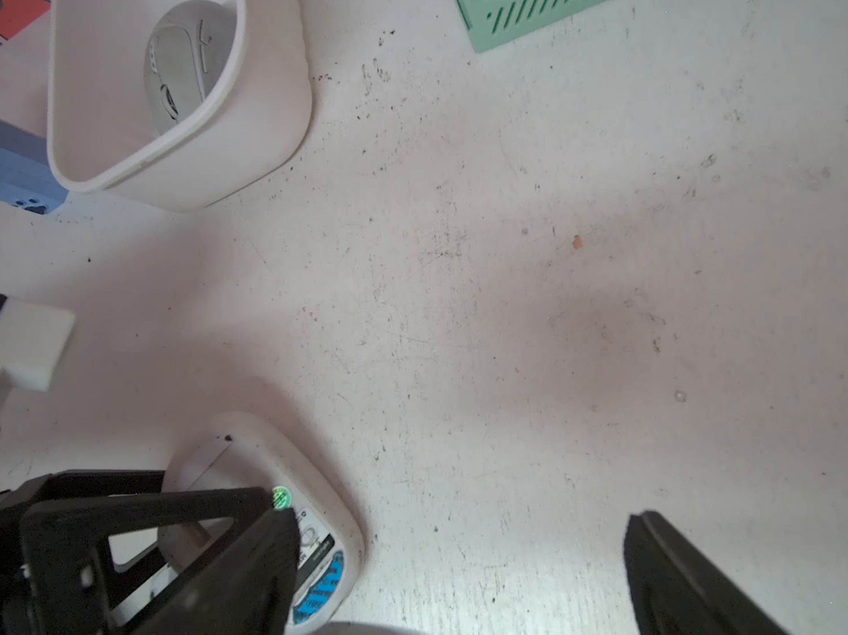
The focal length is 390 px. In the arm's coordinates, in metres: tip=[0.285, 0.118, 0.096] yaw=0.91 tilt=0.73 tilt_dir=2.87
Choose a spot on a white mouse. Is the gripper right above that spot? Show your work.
White mouse: pixel (196, 28)
Where the gripper would land: (537, 471)
Error right in the picture ~ -0.212 m
Error up in the picture ~ 0.256 m
Picture right, in the arm's axes = (cos(yaw), sin(yaw)) = (cos(0.91), sin(0.91)) = (0.614, 0.790)
Picture up, in the arm's axes = (-sin(yaw), cos(yaw)) = (-0.790, 0.614)
Move = error right * picture right + error up * picture up = -0.212 * (0.614, 0.790) + 0.256 * (-0.790, 0.614) = (-0.332, -0.010) m
Goal = tip + move = (0.285, 0.118) + (-0.332, -0.010) = (-0.047, 0.108) m
Length of the move = sqrt((-0.332)**2 + (-0.010)**2) = 0.332 m
Lined up (within 0.02 m)? 0.332 >= 0.02, so no
